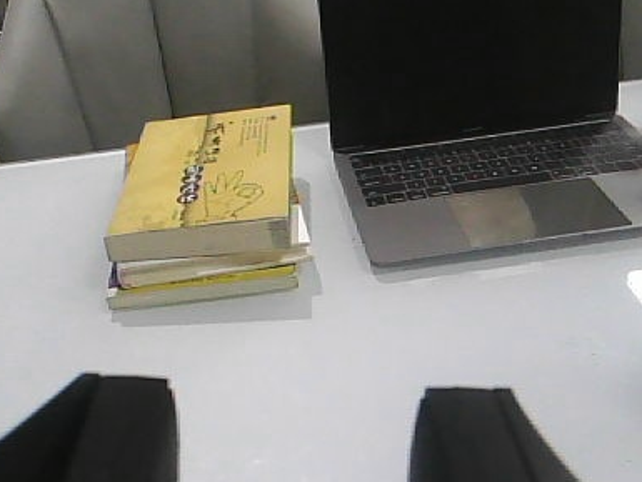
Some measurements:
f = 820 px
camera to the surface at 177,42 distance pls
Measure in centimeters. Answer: 114.0 centimeters.
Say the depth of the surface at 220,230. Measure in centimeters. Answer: 63.1 centimeters.
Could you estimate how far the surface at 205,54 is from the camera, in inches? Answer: 45.0 inches.
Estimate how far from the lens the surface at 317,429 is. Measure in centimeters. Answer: 53.2 centimeters.
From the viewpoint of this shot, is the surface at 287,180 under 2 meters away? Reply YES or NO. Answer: YES.
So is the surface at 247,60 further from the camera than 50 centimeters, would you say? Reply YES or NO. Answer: YES.
